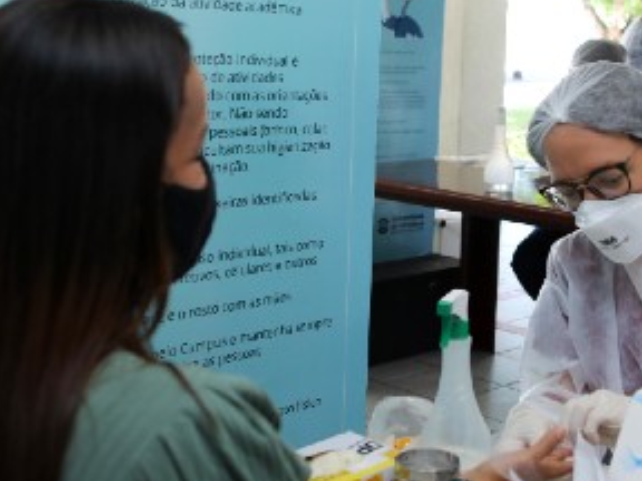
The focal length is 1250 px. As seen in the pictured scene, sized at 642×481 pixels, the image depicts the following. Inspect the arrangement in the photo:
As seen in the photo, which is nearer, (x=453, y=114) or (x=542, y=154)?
(x=542, y=154)

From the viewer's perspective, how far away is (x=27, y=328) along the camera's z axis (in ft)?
2.97

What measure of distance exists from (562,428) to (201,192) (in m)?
0.48

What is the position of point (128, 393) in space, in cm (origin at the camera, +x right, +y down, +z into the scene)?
(-14, 11, 91)

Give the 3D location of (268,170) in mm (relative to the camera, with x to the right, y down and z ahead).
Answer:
(-84, -116, 2104)

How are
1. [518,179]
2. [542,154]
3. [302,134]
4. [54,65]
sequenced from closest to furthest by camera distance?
1. [54,65]
2. [542,154]
3. [302,134]
4. [518,179]

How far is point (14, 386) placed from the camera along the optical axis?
897mm

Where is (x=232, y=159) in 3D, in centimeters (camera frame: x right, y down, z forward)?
(-14, -13, 205)

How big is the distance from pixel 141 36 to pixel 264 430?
30 centimetres

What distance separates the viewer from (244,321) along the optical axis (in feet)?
6.98

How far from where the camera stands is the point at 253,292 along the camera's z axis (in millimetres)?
2134

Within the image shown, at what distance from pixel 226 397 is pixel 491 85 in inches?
303

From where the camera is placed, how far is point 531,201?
4.00 meters

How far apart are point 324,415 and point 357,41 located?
681 millimetres

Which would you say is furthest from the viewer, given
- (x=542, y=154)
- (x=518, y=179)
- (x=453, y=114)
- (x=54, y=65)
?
(x=453, y=114)

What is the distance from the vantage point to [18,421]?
888mm

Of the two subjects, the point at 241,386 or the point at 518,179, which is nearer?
the point at 241,386

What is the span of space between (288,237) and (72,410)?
128 cm

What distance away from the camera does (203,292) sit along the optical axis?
2.07 meters

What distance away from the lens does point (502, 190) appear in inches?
167

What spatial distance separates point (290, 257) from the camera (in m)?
2.17

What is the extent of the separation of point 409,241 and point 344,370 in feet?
9.10
